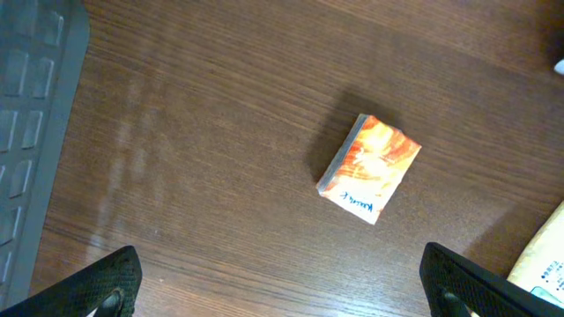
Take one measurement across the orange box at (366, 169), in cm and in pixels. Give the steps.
Physical size ~ 7.4 cm
Endpoints: (343, 208), (392, 127)
Apparent size = sqrt((392 - 343)**2 + (208 - 127)**2) = 95 px
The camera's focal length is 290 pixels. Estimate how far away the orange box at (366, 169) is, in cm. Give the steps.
Depth = focal length * physical size / apparent size = 290 * 7.4 / 95 = 22.6 cm
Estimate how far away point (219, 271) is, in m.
0.264
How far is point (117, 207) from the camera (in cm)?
25.9
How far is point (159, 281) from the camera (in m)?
0.265
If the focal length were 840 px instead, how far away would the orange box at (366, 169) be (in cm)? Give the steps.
Depth = focal length * physical size / apparent size = 840 * 7.4 / 95 = 65.4 cm
